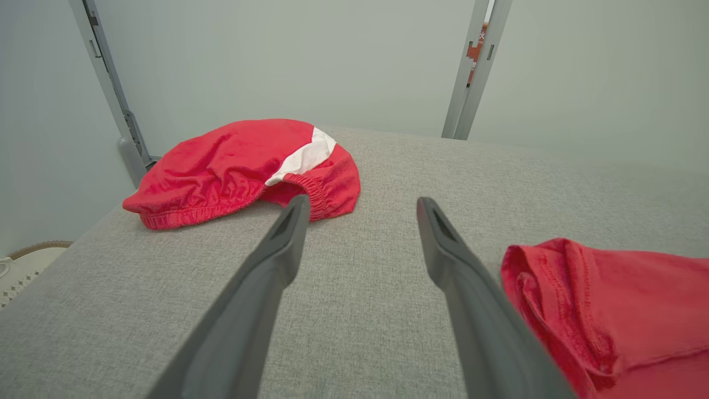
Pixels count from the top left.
The spot at pixel (163, 362) sits seventeen centimetres from the camera.
Weighing the spot at pixel (297, 205) against the spot at pixel (467, 218) for camera distance, the nearer is the spot at pixel (297, 205).
The distance between the camera and the spot at pixel (226, 105) comes out to seventy-nine centimetres.
Ranking the spot at pixel (269, 121) and the spot at pixel (516, 111) by depth, the farther comes out as the spot at pixel (516, 111).
The range from the camera to the spot at pixel (395, 55) is sixty-eight centimetres.
